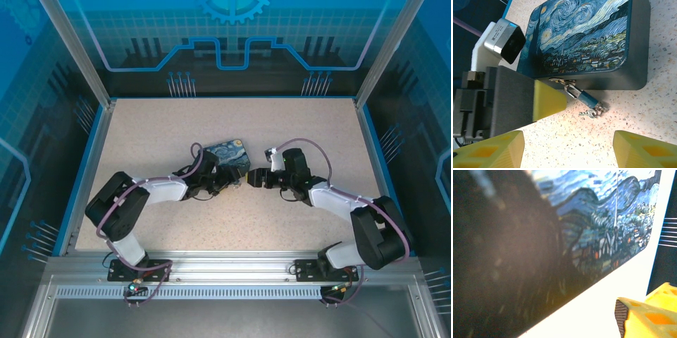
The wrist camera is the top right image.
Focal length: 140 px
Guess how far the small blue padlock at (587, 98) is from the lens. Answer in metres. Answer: 0.178 metres
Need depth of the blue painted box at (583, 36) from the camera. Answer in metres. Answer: 0.147 metres
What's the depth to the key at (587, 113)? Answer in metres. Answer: 0.200 metres
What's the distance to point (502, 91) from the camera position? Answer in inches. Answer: 4.5 inches
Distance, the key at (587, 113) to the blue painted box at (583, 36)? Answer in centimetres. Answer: 10.6 centimetres
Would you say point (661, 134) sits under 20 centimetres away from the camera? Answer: Yes
